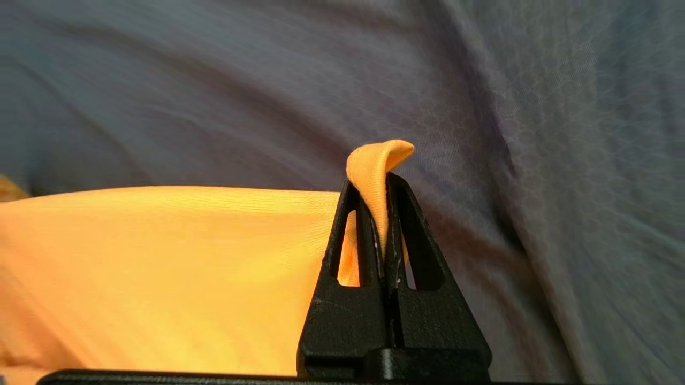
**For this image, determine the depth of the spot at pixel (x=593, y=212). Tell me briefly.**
Approximately 15.3cm.

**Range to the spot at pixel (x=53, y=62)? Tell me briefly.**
The spot at pixel (x=53, y=62) sits about 32.0cm away.

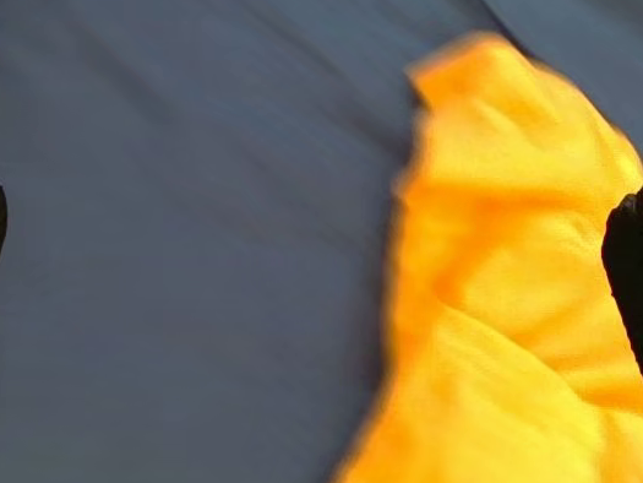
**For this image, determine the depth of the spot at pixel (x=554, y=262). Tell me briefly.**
Approximately 38.9cm.

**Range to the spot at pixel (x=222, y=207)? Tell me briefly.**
The spot at pixel (x=222, y=207) sits about 38.8cm away.

